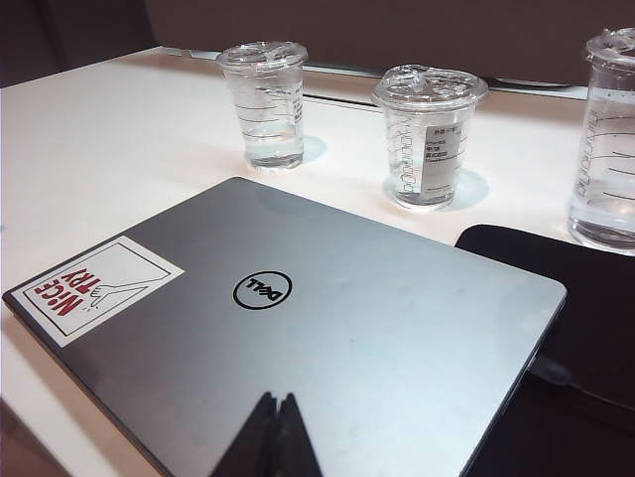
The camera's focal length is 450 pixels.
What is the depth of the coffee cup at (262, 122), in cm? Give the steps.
Actual size ≈ 13.2 cm
Edges: (262, 42), (262, 167)
Size in the image = 167 - 42 = 125 px
Distance from the camera = focal length × actual size / size in the image = 450 × 13.2 / 125 = 47.5 cm
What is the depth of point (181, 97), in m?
0.80
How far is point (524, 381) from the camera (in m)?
0.24
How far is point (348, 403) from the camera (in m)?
0.23
